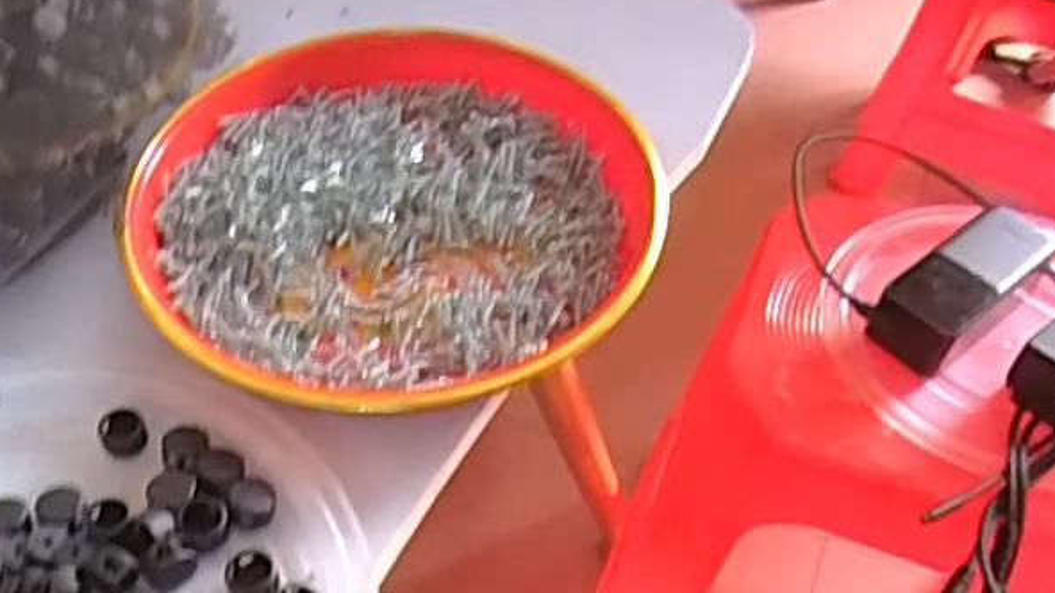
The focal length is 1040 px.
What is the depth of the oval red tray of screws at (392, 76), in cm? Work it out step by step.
Opposite edges: (121, 223), (667, 223)
True size ≈ 23.0 cm
Apparent size = 667 - 121 = 546 px
Depth = focal length × true size / apparent size = 1040 × 23.0 / 546 = 43.8 cm
